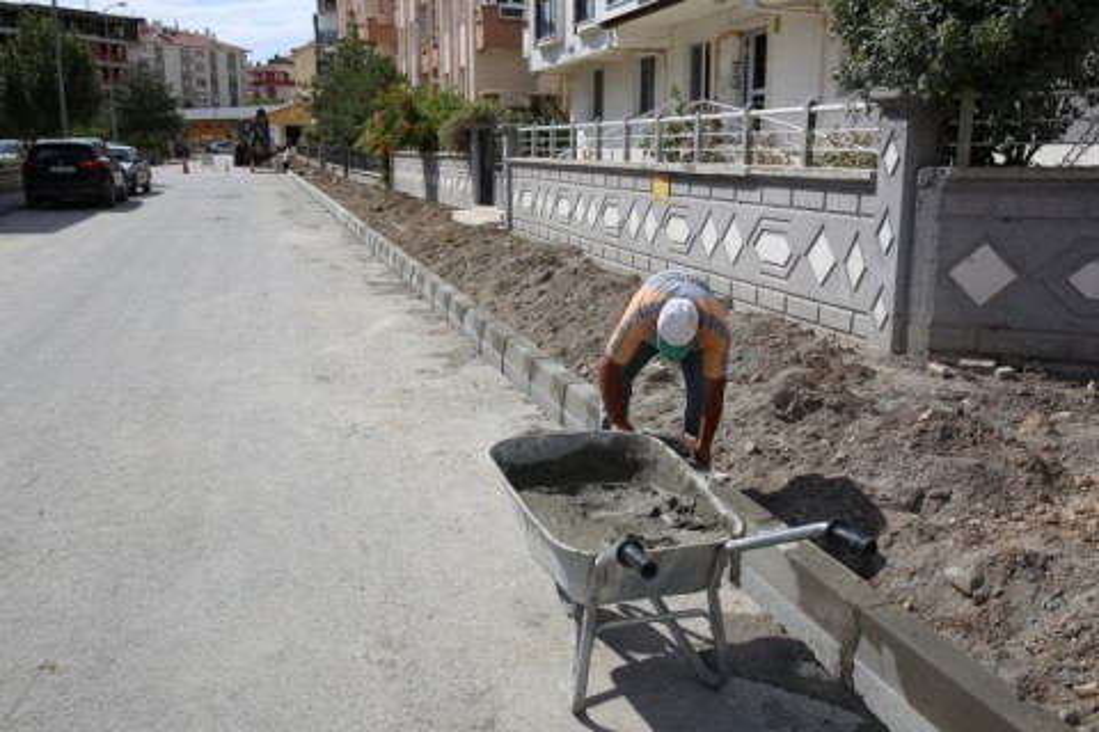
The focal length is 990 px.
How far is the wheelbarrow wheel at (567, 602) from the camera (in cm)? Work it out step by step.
Endpoints: (554, 587), (577, 614)
Real size ≈ 14.4 cm
Size in the image = √((577 − 554)² + (614 − 587)²) = 35 px
Depth = focal length × real size / size in the image = 990 × 14.4 / 35 = 407.3 cm
